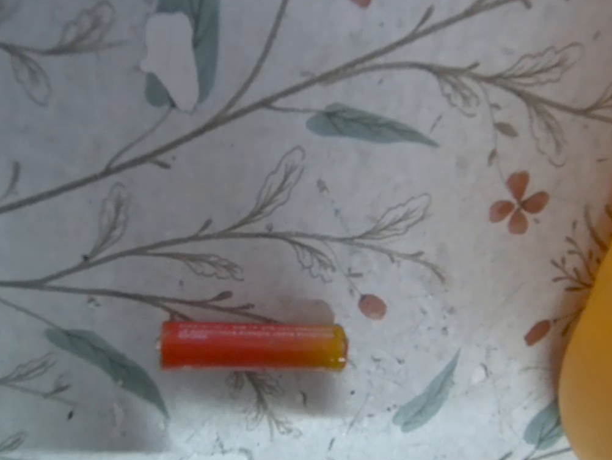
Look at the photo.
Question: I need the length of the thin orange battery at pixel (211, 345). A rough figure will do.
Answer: 4 centimetres

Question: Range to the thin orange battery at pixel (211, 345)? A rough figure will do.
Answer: 9 centimetres

